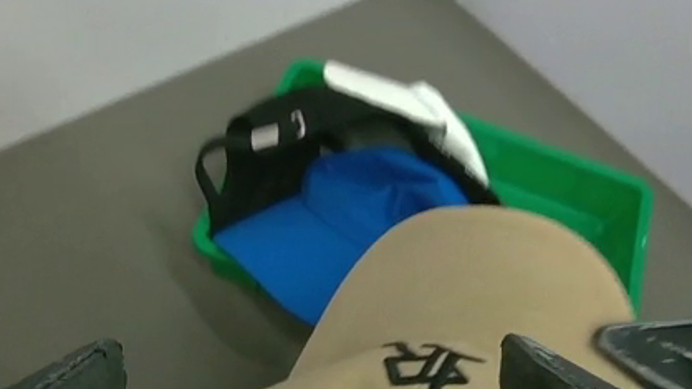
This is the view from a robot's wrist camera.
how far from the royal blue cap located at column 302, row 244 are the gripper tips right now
approx 36.9 cm
